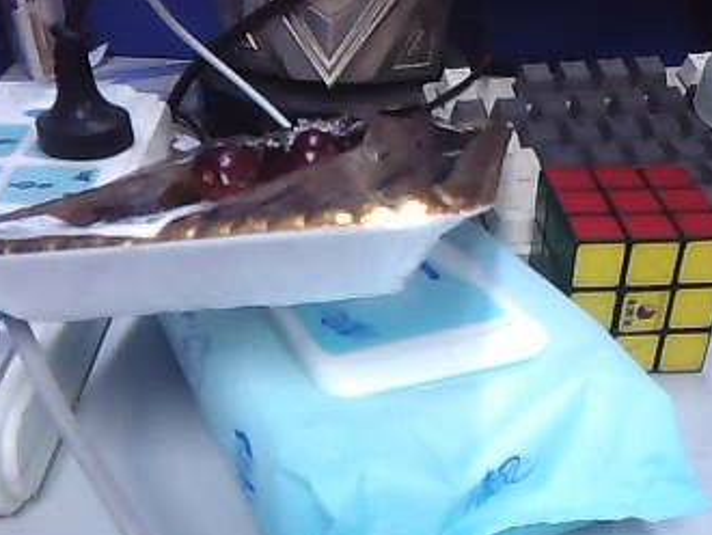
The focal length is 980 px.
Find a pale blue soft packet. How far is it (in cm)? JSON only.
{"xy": [378, 490], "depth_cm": 23.7}
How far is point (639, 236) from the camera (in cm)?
32.6
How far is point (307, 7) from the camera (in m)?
0.464
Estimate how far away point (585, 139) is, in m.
0.424
